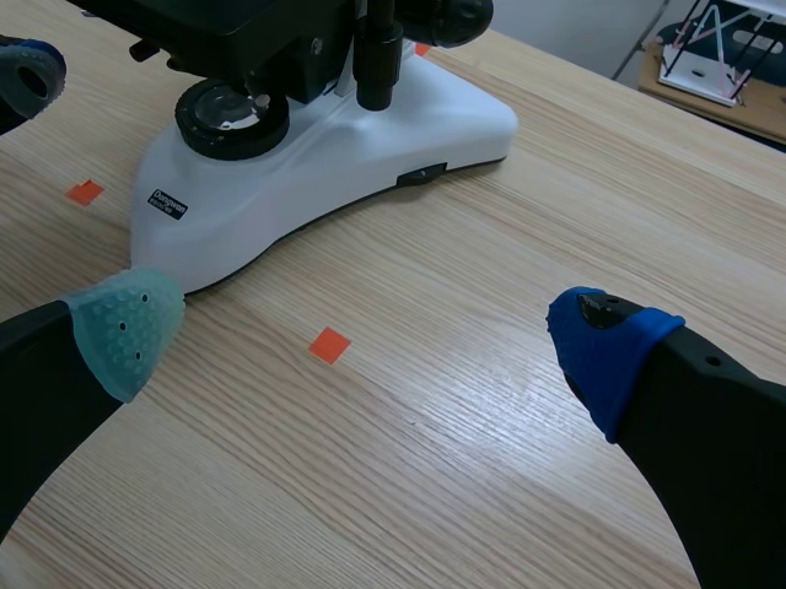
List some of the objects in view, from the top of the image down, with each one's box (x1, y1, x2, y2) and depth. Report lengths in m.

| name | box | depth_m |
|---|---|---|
| black and white microscope | [69, 0, 518, 293] | 0.297 |
| white metal stand | [660, 0, 786, 107] | 1.006 |
| orange tape square | [66, 179, 104, 206] | 0.340 |
| orange tape square | [308, 328, 351, 364] | 0.301 |

